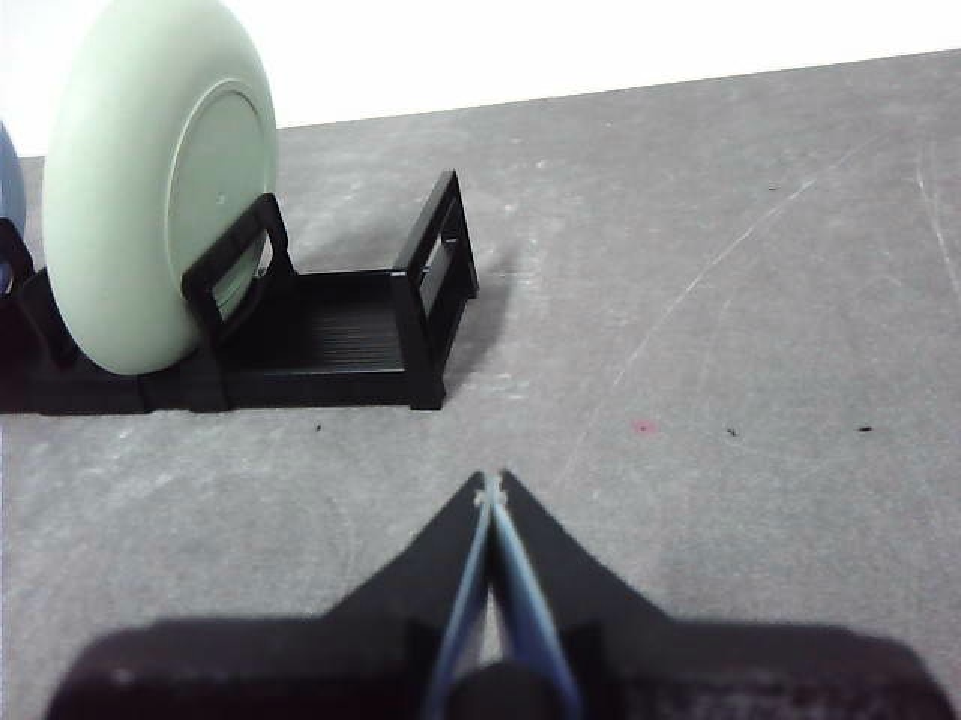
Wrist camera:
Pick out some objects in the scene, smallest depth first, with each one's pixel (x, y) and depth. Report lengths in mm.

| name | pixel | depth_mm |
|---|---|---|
| light green plate | [164, 135] | 286 |
| black dish rack | [385, 336] | 393 |
| blue plate | [12, 198] | 454 |

